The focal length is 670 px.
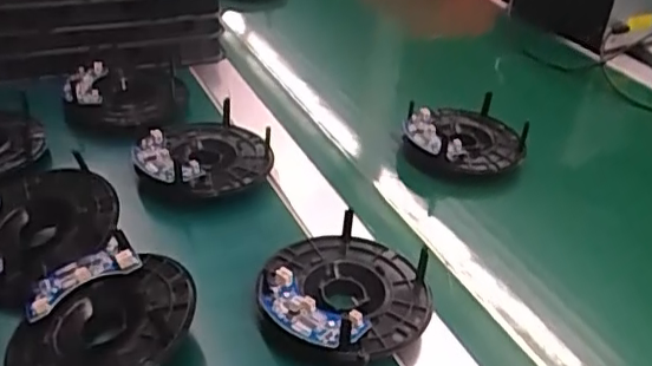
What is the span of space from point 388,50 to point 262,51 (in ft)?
1.935

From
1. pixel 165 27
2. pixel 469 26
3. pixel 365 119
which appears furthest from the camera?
pixel 365 119

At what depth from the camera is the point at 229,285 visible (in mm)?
434

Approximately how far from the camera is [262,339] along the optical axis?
0.389 metres

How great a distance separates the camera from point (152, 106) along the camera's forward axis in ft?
1.859

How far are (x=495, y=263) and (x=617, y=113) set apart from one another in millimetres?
489

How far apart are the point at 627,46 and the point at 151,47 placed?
1.846 ft

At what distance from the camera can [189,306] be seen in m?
0.352

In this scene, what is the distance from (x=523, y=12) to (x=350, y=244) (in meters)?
0.562

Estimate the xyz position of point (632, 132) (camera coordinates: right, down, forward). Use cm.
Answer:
(40.2, -6.6, 87.5)

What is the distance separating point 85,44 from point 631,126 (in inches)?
26.34

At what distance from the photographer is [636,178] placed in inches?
36.28

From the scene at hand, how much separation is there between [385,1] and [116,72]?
70.0 centimetres

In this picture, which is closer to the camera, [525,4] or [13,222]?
[13,222]

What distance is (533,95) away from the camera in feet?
2.943

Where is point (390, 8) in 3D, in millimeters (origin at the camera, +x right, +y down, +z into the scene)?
(117, -316, 1212)

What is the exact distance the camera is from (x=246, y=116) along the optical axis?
1.925 ft

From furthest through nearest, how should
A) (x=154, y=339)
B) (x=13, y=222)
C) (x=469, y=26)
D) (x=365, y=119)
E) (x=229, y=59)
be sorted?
(x=365, y=119), (x=469, y=26), (x=229, y=59), (x=13, y=222), (x=154, y=339)

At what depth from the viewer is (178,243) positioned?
1.475ft

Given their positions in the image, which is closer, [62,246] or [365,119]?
[62,246]

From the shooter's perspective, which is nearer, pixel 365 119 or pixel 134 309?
pixel 134 309

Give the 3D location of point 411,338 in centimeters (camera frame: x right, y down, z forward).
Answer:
(4.8, 8.7, 37.3)

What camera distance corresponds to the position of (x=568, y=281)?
1.018 meters
